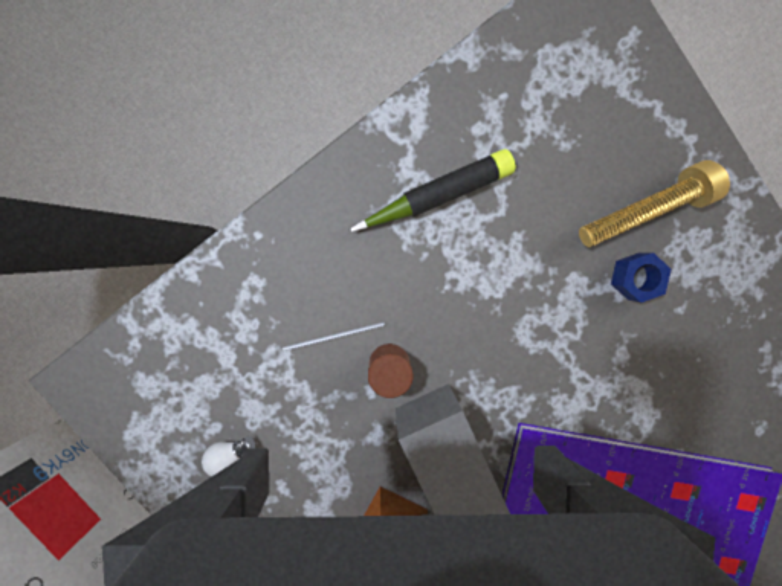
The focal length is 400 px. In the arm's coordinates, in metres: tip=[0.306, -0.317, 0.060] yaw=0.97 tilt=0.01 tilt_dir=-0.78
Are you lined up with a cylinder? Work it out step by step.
Cylinder: pixel (390, 371)
Going straight down, the gripper lands at: (393, 381)
Gap right in the picture ≈ -0.002 m
Gap up in the picture ≈ 0.007 m
Picture right, in the arm's axes = (cos(yaw), sin(yaw)) = (cos(0.97), sin(0.97)) = (0.565, 0.825)
Picture up, in the arm's axes = (-sin(yaw), cos(yaw)) = (-0.825, 0.565)
Move = gap right × picture right + gap up × picture up = -0.002 × (0.565, 0.825) + 0.007 × (-0.825, 0.565) = (-0.007, 0.002) m
Goal = tip + move = (0.306, -0.317) + (-0.007, 0.002) = (0.299, -0.315) m
Length of the move = √((-0.007)² + 0.002²) = 0.007 m
Lined up (within 0.02 m)? 0.007 < 0.02, so yes
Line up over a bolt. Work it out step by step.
Bolt: pixel (692, 188)
Going straight down, the gripper lands at: (393, 381)
Gap right in the picture ≈ 0.207 m
Gap up in the picture ≈ 0.135 m
Picture right, in the arm's axes = (cos(yaw), sin(yaw)) = (cos(0.97), sin(0.97)) = (0.565, 0.825)
Picture up, in the arm's axes = (-sin(yaw), cos(yaw)) = (-0.825, 0.565)
Move = gap right × picture right + gap up × picture up = 0.207 × (0.565, 0.825) + 0.135 × (-0.825, 0.565) = (0.006, 0.247) m
Goal = tip + move = (0.306, -0.317) + (0.006, 0.247) = (0.312, -0.070) m
Length of the move = √(0.006² + 0.247²) = 0.247 m
Lined up before the move (within 0.02 m)? 0.247 ≥ 0.02, so no
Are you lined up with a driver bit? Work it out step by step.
Driver bit: pixel (333, 336)
Going straight down, the gripper lands at: (393, 381)
Gap right in the picture ≈ -0.044 m
Gap up in the picture ≈ 0.024 m
Picture right, in the arm's axes = (cos(yaw), sin(yaw)) = (cos(0.97), sin(0.97)) = (0.565, 0.825)
Picture up, in the arm's axes = (-sin(yaw), cos(yaw)) = (-0.825, 0.565)
Move = gap right × picture right + gap up × picture up = -0.044 × (0.565, 0.825) + 0.024 × (-0.825, 0.565) = (-0.045, -0.023) m
Goal = tip + move = (0.306, -0.317) + (-0.045, -0.023) = (0.261, -0.340) m
Length of the move = √((-0.045)² + (-0.023)²) = 0.051 m
Lined up (within 0.02 m)? 0.051 ≥ 0.02, so no
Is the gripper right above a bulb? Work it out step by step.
Bulb: pixel (225, 453)
Going straight down, the gripper lands at: (393, 381)
Gap right in the picture ≈ -0.123 m
Gap up in the picture ≈ -0.060 m
Picture right, in the arm's axes = (cos(yaw), sin(yaw)) = (cos(0.97), sin(0.97)) = (0.565, 0.825)
Picture up, in the arm's axes = (-sin(yaw), cos(yaw)) = (-0.825, 0.565)
Move = gap right × picture right + gap up × picture up = -0.123 × (0.565, 0.825) + (-0.060) × (-0.825, 0.565) = (-0.020, -0.135) m
Goal = tip + move = (0.306, -0.317) + (-0.020, -0.135) = (0.286, -0.452) m
Length of the move = √((-0.020)² + (-0.135)²) = 0.136 m
Lined up (within 0.02 m)? 0.136 ≥ 0.02, so no
